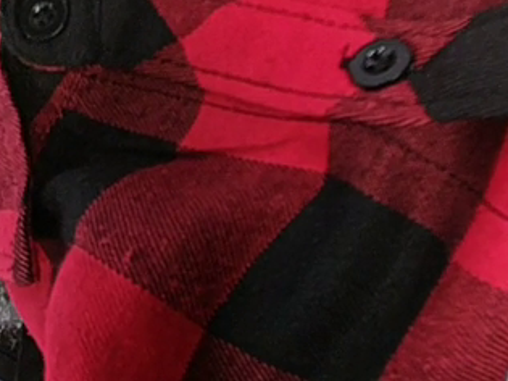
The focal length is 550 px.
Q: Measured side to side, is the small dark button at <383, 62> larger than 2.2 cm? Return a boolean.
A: False
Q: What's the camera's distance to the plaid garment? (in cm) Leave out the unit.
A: 10.4
